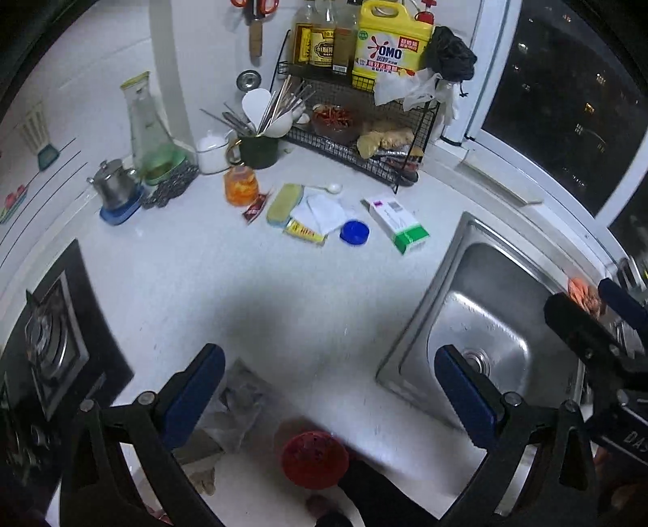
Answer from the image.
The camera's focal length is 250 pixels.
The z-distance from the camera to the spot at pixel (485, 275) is 39.5 centimeters.
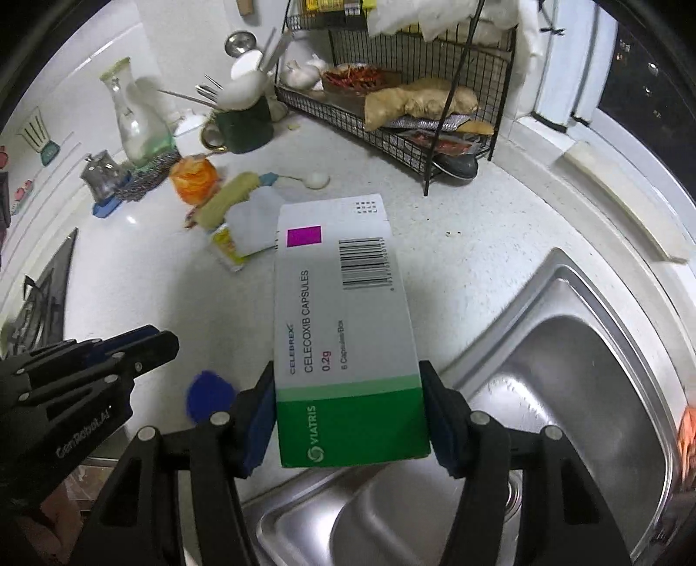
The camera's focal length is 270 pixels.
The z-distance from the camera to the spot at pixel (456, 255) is 22.2 centimeters.
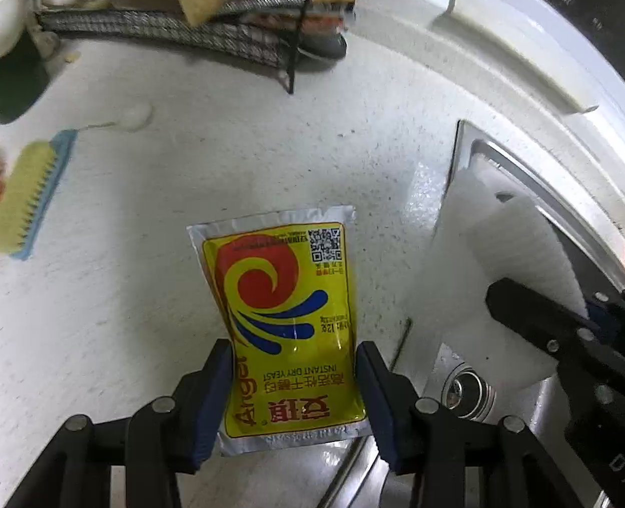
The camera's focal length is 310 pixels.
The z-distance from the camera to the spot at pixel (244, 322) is 10.9 centimeters.
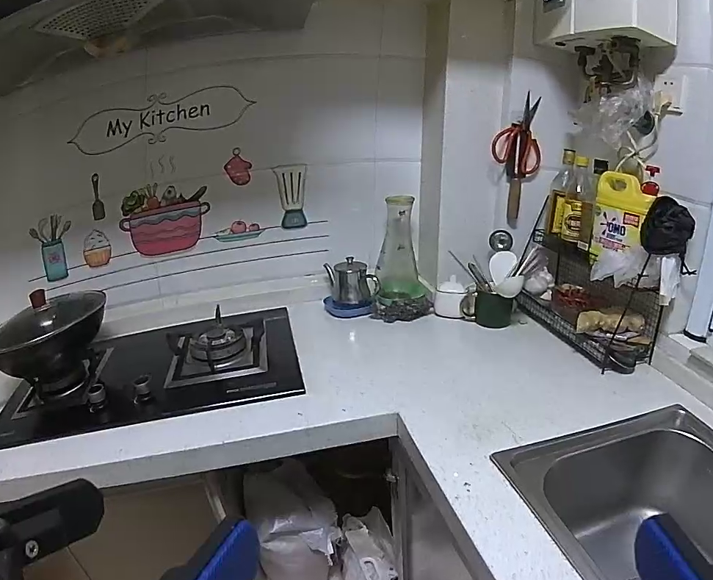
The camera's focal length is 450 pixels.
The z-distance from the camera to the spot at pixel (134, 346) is 82.5 centimeters.
